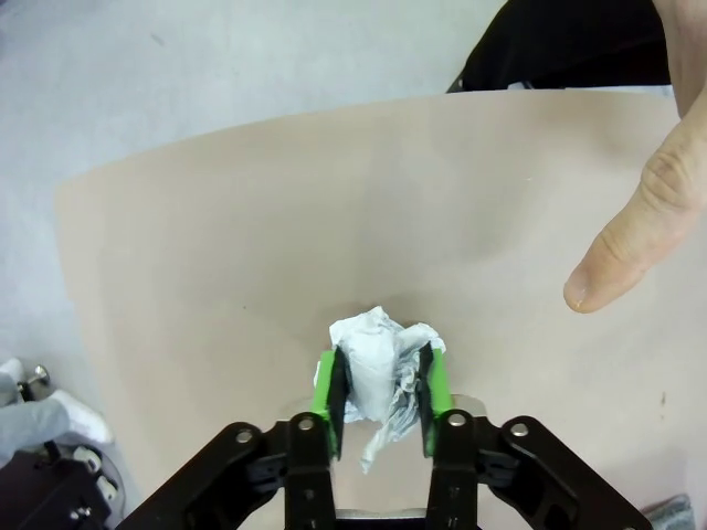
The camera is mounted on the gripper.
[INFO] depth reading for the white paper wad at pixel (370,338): 145mm.
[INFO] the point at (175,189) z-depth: 164mm.
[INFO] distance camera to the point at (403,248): 167mm.
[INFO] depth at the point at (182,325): 174mm.
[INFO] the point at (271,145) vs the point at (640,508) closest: The point at (271,145).
